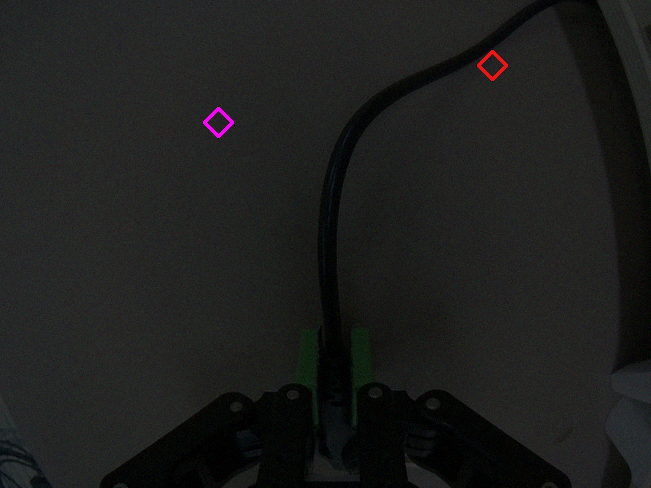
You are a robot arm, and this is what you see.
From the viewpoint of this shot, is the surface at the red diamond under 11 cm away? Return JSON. {"answer": false}
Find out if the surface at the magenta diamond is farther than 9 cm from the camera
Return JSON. {"answer": true}
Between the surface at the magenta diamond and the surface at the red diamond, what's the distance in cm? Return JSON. {"answer_cm": 13.3}
